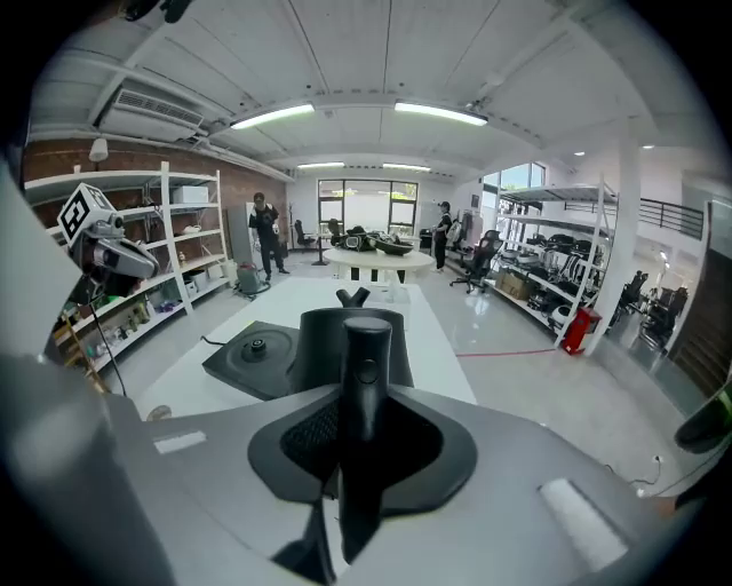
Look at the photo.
Guess how far the spot at pixel column 215, row 213 is from the lens. Reply in plain English.
From the viewpoint of this photo, the spot at pixel column 215, row 213 is 2.50 metres away.
Can you tell how far the spot at pixel column 432, row 261 is from the camera? Reply in plain English.
The spot at pixel column 432, row 261 lies at roughly 1.35 metres from the camera.
What's the depth of the spot at pixel column 478, row 305 in this frame? Reply in plain English.
Measured from the camera, the spot at pixel column 478, row 305 is 2.34 metres away.
What's the z-distance of the spot at pixel column 492, row 313 from the camera? Reply in plain English.
The spot at pixel column 492, row 313 sits 2.10 metres from the camera.
Depth reading at the spot at pixel column 262, row 355? Reply in plain English.
Measured from the camera, the spot at pixel column 262, row 355 is 0.29 metres away.
What is the true 3D distance from the spot at pixel column 432, row 261 to the spot at pixel column 262, row 355? Reply in plain English.
As the crow flies, the spot at pixel column 432, row 261 to the spot at pixel column 262, row 355 is 1.36 metres.
